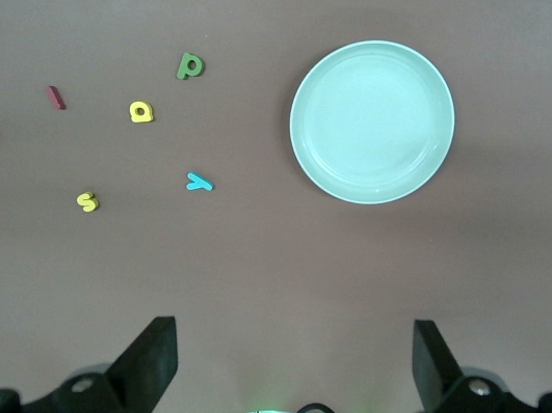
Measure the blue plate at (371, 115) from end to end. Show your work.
True size ~ 19.7 cm
Edge pixels: (297, 159), (446, 85)
Size in the image = sqrt((446 - 297)**2 + (159 - 85)**2) = 166 px
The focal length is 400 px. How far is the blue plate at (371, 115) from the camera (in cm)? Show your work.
Distance = focal length * true size / size in the image = 400 * 19.7 / 166 = 47.5 cm
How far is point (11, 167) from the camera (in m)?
0.52
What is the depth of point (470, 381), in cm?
10.7
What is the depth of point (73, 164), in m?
0.52
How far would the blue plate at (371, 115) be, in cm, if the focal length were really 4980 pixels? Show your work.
Distance = focal length * true size / size in the image = 4980 * 19.7 / 166 = 591.0 cm
